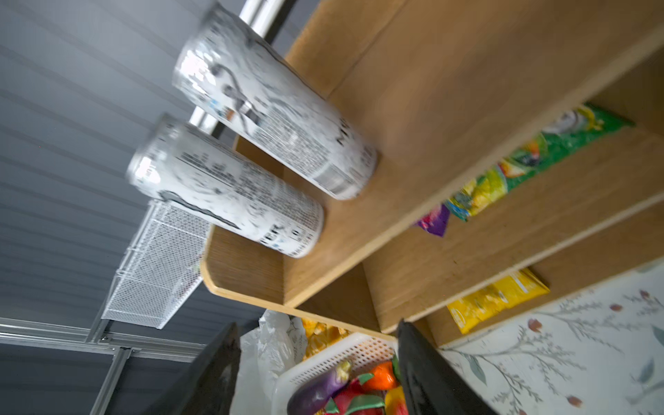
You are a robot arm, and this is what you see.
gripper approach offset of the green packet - 0.158 meters.
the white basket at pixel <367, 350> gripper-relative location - Right by 0.088 meters, down by 0.319 meters, forward by 0.195 meters.
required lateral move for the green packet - Right.
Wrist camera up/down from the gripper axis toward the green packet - Up.
